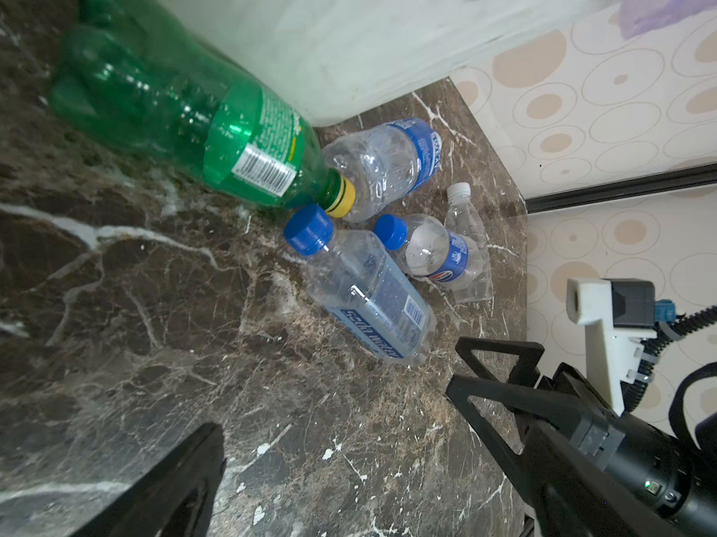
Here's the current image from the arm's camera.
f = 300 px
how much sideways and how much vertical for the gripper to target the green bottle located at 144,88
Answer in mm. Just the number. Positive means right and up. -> -91, +94
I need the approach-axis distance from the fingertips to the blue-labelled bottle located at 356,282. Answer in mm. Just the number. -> 125
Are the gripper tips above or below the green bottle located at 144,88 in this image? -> below
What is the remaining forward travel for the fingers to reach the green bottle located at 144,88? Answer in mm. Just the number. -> 80
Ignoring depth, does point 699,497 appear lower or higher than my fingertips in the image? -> lower
